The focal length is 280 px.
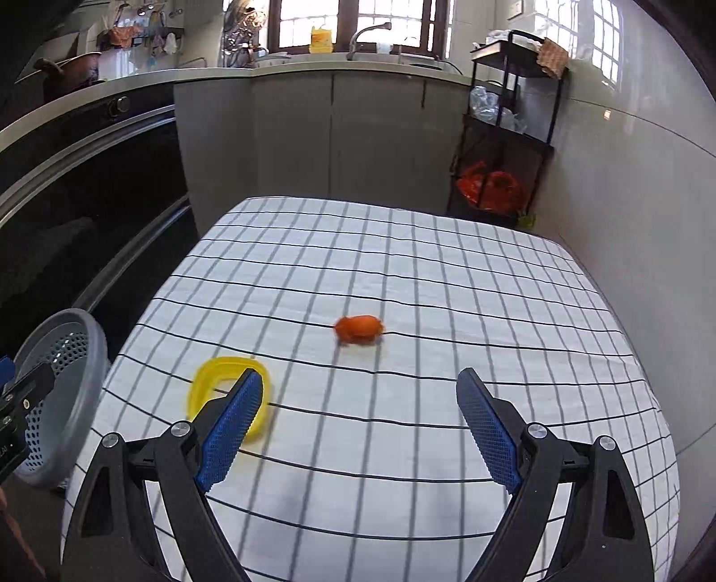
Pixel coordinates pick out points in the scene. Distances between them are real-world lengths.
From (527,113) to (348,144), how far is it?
28.81 inches

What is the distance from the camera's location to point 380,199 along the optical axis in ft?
3.825

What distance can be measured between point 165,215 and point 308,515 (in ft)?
2.624

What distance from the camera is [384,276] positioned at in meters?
0.343

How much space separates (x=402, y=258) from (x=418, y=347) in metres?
0.150

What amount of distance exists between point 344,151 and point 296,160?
0.220 m

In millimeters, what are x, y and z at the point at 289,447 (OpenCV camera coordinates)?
(-54, 109, 188)

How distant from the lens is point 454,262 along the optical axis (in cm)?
37.9

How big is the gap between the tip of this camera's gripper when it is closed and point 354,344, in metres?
0.136

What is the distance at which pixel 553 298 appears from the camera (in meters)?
0.337

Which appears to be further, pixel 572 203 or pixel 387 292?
pixel 572 203

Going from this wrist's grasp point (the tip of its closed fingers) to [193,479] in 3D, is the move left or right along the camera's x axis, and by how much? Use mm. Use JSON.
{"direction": "left", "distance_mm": 43}

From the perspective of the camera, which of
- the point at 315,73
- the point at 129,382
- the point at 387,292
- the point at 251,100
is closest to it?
the point at 129,382

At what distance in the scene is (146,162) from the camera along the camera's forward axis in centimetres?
47.1

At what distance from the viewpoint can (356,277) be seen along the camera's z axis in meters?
0.339

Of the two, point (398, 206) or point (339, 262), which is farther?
point (398, 206)

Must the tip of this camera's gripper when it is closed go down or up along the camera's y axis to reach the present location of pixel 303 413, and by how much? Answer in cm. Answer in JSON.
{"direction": "down", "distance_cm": 5.1}

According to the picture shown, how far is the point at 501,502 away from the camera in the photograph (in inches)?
6.09

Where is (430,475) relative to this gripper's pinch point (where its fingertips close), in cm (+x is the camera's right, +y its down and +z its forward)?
(5.3, 9.2, 4.7)

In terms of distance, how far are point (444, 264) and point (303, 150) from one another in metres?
0.976

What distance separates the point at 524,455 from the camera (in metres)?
0.061

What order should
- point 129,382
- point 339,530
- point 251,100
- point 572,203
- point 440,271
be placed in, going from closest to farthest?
point 339,530
point 129,382
point 440,271
point 572,203
point 251,100

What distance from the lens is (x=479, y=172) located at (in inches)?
30.64

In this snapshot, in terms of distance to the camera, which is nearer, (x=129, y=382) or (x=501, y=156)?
(x=129, y=382)

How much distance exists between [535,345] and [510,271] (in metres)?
0.146

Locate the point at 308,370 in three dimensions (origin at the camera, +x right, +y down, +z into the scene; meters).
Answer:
(-0.046, 0.058, 0.241)

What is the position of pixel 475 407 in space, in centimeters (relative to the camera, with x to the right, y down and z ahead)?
(4.4, 3.8, 9.3)
